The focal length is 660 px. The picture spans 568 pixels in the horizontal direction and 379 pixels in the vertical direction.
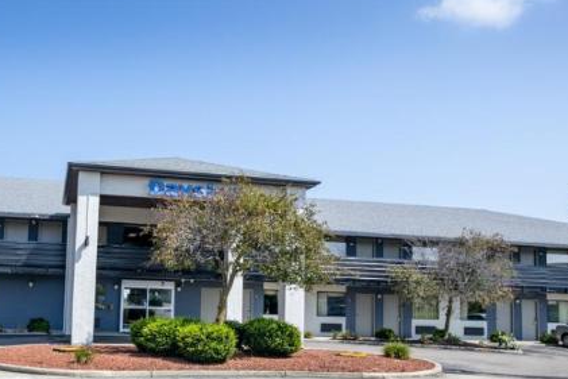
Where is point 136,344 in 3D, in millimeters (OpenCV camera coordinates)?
(-4066, 4312, 17566)

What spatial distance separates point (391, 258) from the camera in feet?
120

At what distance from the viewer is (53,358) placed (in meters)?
15.6

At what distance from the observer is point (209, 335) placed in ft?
53.8

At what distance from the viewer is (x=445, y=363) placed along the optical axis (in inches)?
869

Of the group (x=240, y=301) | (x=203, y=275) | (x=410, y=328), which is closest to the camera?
(x=240, y=301)

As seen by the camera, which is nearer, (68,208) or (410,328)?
(68,208)

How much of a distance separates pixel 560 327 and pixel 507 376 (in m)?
19.6

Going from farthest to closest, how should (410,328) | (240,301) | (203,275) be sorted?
(410,328) → (203,275) → (240,301)

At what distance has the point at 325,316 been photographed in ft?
116

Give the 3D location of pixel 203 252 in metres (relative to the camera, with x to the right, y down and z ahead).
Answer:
(-2.47, 1.95, 19.64)

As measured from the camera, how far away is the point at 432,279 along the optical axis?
3215 cm

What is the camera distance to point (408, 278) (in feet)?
105

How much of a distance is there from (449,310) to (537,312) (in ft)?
29.2

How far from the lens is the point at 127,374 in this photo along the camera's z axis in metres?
14.3

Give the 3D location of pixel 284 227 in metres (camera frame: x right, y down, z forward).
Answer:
(-0.07, 1.11, 18.65)

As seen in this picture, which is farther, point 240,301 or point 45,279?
point 45,279

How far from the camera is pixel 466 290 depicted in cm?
3169

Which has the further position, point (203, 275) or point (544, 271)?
point (544, 271)

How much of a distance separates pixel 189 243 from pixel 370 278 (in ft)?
57.0

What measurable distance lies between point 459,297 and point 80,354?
852 inches

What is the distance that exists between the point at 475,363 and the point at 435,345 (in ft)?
31.5

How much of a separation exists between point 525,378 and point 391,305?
18749 mm
